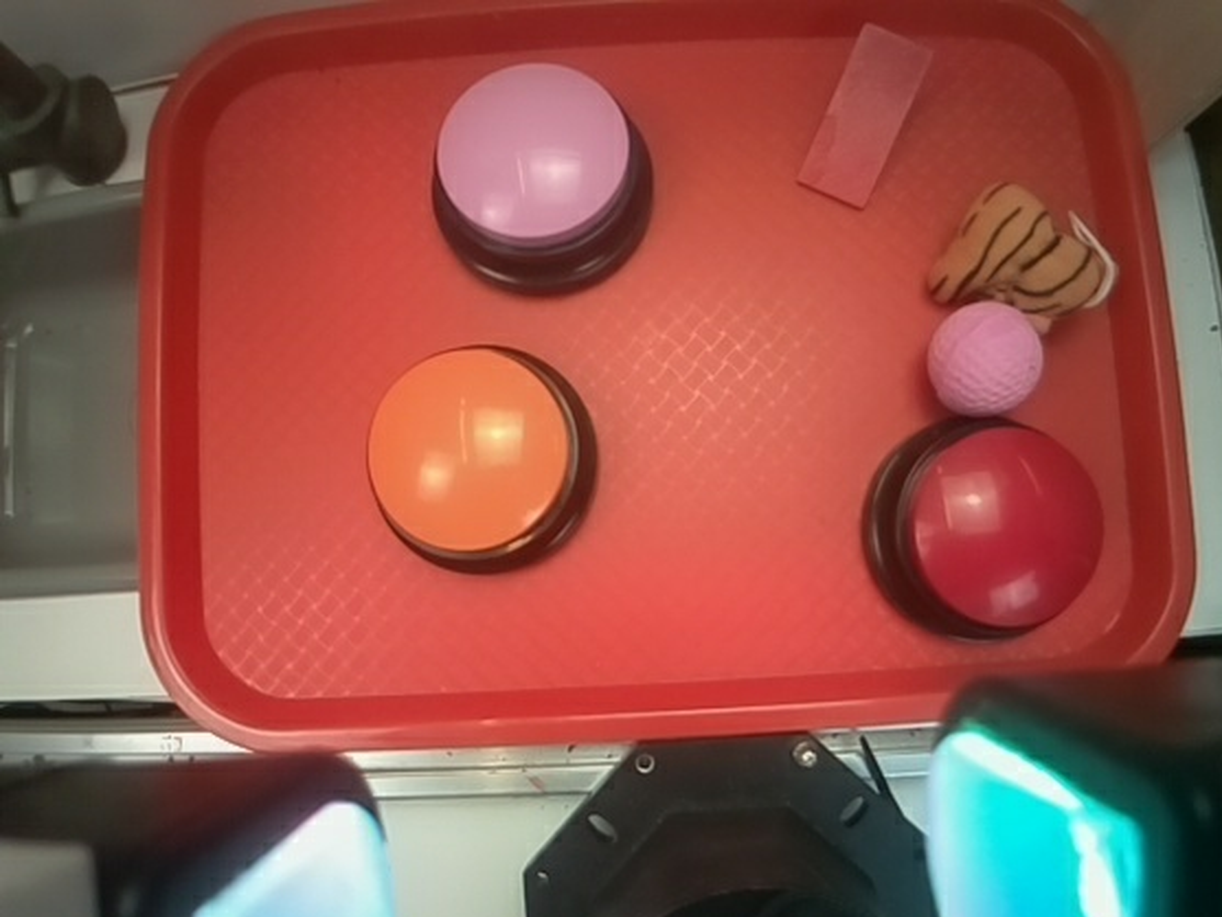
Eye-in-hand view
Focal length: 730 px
### distance from camera to the orange button at <472, 453>?
Approximately 26 cm

### Hey, how wide's the small pink dimpled ball at <986, 358>?
Approximately 4 cm

### How far does the orange-striped plush tiger at <1023, 253> lie from the point of view of this shot?
Approximately 26 cm

### Work out how far the red button at <1001, 521> is from the camera's viewpoint.
Approximately 25 cm

### Calculate the distance from the orange-striped plush tiger at <1023, 253> to the pink button at <536, 156>.
Approximately 18 cm

